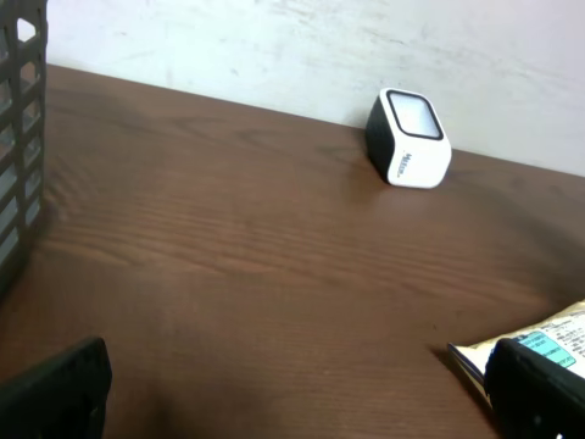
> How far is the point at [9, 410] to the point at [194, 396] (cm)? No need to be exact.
Around 19 cm
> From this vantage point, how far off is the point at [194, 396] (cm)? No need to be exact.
Around 24 cm
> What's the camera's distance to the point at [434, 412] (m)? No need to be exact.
Around 0.27 m
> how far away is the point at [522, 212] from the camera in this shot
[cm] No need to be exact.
Around 55 cm
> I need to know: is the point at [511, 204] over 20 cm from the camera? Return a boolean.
True
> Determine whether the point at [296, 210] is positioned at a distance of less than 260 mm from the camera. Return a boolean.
False
